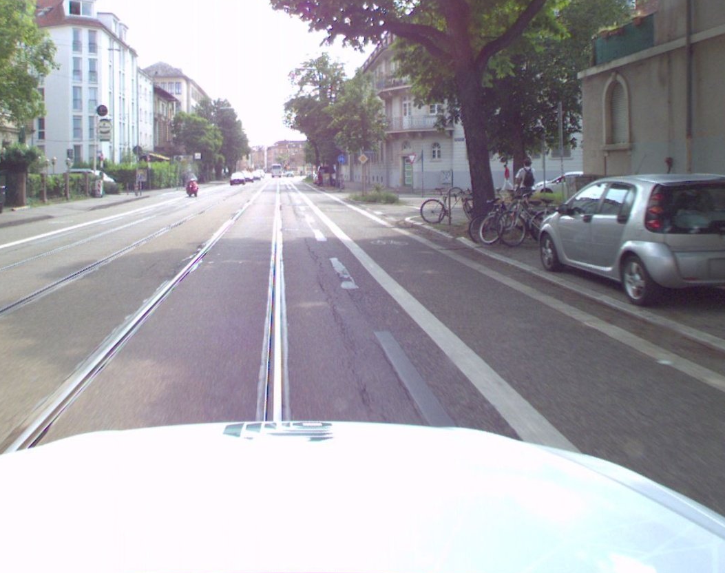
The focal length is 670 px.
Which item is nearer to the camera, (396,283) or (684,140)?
(396,283)

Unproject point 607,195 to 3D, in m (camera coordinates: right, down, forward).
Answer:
(3.11, -1.22, 9.18)

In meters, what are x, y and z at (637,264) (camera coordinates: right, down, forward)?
(3.05, -0.31, 8.24)

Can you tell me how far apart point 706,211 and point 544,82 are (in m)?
24.1

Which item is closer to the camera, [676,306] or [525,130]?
[676,306]

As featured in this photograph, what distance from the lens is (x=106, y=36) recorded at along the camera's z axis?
59.3 m

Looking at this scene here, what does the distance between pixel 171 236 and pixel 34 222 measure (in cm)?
891

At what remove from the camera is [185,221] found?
20.8 metres

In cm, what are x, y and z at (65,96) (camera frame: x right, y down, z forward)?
(-2768, -1710, 5679)

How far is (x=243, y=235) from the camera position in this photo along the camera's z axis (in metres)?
16.0

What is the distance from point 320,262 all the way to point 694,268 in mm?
5502

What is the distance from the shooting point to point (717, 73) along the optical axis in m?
14.3

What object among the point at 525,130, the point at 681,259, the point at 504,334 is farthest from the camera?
the point at 525,130

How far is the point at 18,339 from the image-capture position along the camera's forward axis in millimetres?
5926

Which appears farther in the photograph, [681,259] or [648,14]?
[648,14]

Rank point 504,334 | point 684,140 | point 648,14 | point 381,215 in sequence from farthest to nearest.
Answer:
point 381,215, point 648,14, point 684,140, point 504,334

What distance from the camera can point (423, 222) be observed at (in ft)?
61.4

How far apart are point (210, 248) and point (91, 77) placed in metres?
54.3

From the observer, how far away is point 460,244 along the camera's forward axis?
48.1ft

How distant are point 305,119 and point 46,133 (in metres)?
24.6

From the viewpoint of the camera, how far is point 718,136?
47.4ft

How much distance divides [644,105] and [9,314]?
15.4 meters

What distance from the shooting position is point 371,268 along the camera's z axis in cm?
1061
